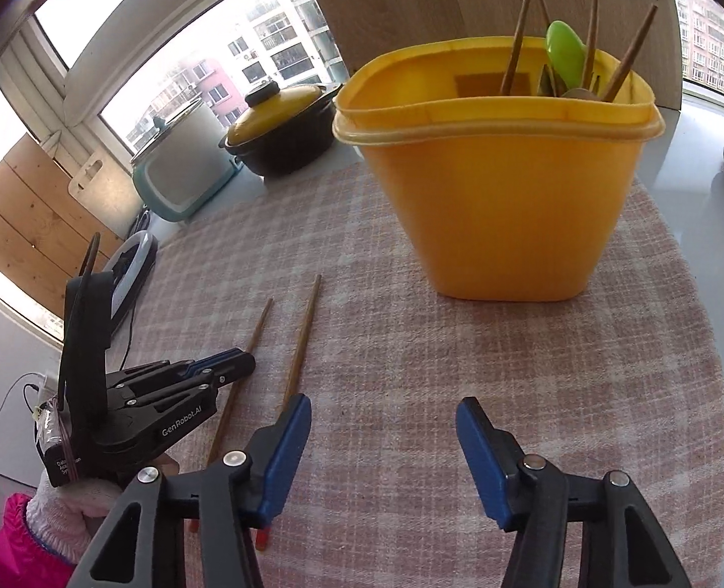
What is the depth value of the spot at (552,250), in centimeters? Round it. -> around 13 centimeters
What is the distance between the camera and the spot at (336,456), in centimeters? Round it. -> around 18 centimeters
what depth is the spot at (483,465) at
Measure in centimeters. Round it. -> around 8 centimeters
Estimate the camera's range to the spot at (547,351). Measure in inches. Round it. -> around 6 inches
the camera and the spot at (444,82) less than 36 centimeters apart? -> yes
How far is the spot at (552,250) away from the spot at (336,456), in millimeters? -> around 173 millimeters
